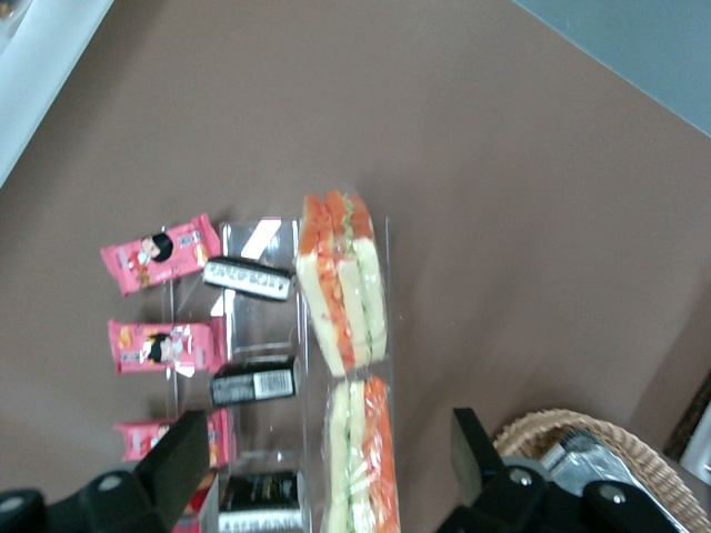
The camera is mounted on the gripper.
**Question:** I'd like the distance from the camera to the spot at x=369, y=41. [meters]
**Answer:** 0.509

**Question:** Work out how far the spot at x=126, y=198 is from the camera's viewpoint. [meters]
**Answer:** 0.500

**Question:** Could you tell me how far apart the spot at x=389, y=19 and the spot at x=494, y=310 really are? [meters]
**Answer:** 0.375

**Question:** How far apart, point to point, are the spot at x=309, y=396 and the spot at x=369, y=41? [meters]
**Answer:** 0.433

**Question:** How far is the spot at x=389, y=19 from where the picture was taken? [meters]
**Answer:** 0.509

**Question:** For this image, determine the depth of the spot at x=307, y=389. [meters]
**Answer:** 0.515

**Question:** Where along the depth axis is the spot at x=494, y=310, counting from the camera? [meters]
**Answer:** 0.530

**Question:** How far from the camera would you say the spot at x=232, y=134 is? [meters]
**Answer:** 0.504

